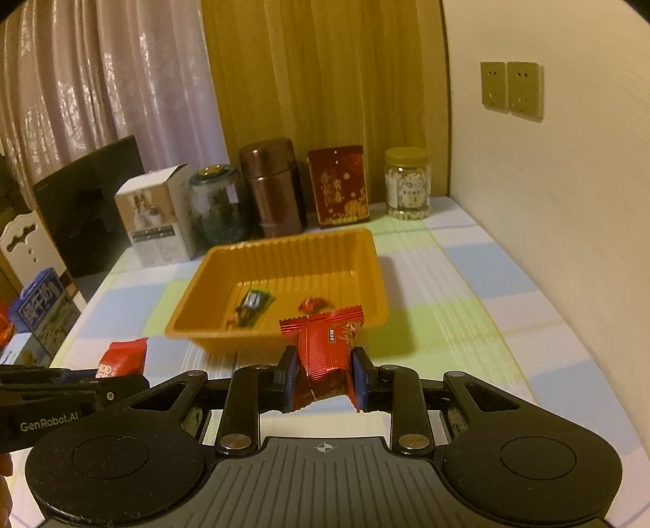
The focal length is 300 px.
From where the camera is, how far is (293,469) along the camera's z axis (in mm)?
49

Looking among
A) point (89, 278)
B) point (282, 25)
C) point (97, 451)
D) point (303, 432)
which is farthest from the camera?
point (89, 278)

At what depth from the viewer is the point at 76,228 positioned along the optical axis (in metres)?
0.702

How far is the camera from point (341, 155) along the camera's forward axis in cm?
53.1

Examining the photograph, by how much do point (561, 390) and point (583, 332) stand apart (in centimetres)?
10.4

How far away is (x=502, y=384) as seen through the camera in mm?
286

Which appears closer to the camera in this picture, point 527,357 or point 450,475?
point 450,475

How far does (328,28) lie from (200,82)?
98.5cm

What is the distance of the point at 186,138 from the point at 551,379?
1.630 meters

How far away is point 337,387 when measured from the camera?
0.413 feet

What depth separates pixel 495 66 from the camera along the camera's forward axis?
0.354m

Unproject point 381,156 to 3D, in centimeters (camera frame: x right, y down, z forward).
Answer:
(12.1, -27.6, 62.7)

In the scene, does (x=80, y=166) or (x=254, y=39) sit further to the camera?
(x=80, y=166)

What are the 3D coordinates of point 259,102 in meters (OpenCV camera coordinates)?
(-0.137, -0.365, 0.535)

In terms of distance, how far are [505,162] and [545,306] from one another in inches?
9.98

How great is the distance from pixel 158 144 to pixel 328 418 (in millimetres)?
1545

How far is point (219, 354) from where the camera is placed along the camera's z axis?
384 millimetres

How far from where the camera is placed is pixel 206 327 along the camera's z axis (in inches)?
16.00

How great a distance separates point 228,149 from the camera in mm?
588

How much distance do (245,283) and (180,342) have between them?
0.499 ft

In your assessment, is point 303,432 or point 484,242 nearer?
point 303,432

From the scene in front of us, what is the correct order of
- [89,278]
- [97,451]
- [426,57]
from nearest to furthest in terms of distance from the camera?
[97,451]
[426,57]
[89,278]

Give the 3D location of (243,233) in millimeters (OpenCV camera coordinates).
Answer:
(-173, -98, 606)
